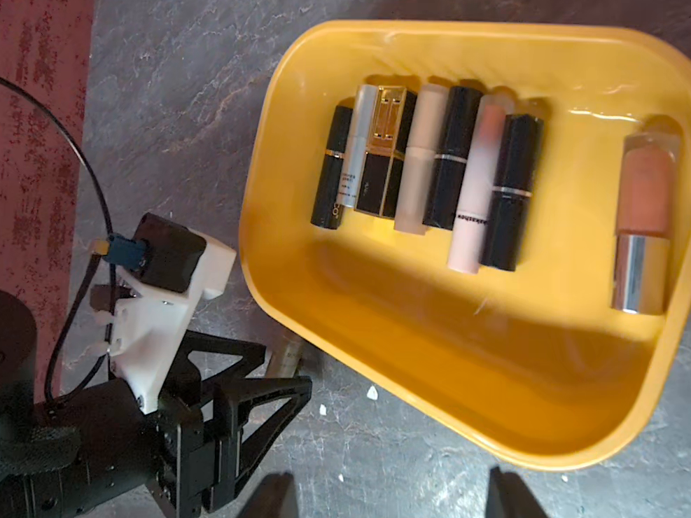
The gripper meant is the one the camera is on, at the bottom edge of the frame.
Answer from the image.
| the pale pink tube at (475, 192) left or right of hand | Right |
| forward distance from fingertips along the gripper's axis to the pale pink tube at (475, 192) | 17.9 cm |
